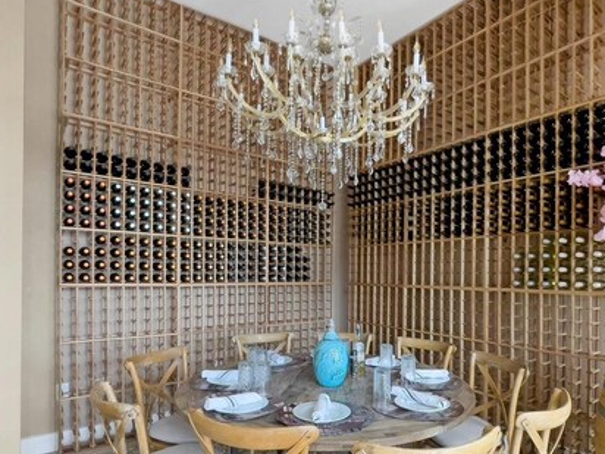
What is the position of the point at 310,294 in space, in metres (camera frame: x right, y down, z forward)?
(0.11, 0.78, 4.69)

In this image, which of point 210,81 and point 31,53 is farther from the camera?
point 210,81

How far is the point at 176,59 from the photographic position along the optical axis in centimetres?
406

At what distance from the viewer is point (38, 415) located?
3248 millimetres

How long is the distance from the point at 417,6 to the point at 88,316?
3858 millimetres

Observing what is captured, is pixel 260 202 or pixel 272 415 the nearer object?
pixel 272 415

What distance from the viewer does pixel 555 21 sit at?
3.06m

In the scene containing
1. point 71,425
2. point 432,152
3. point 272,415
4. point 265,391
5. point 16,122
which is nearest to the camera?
point 272,415

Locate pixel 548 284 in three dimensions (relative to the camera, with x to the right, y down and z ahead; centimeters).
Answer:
(179, 42, 287)

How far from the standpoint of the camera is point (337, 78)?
91.6 inches

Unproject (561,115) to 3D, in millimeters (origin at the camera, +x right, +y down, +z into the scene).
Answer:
(1843, -777, 2913)

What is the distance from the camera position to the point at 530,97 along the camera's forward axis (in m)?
3.18

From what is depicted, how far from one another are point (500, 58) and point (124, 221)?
10.9 ft

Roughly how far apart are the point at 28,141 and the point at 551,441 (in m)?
4.53

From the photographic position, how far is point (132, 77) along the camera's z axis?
3.72 metres

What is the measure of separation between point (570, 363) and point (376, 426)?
6.45 feet

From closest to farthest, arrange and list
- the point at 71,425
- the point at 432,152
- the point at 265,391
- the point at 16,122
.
the point at 265,391 → the point at 16,122 → the point at 71,425 → the point at 432,152

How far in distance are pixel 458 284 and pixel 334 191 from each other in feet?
6.02

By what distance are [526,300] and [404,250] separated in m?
1.35

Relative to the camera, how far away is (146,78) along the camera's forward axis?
382cm

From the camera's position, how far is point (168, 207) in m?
3.82

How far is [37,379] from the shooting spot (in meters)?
3.27

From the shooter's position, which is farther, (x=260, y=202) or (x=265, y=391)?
(x=260, y=202)
